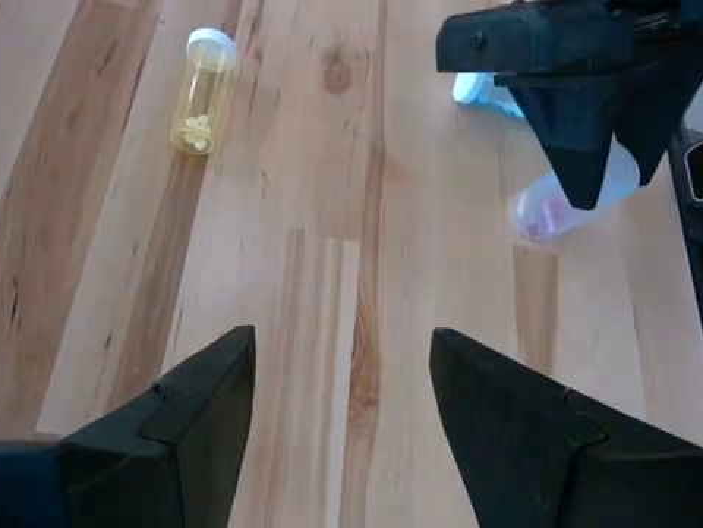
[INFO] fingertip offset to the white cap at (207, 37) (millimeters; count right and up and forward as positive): [-63, 84, 173]
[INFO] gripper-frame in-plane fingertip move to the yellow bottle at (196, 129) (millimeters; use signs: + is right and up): [-70, 39]
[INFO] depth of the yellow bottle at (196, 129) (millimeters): 248
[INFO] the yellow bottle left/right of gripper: left
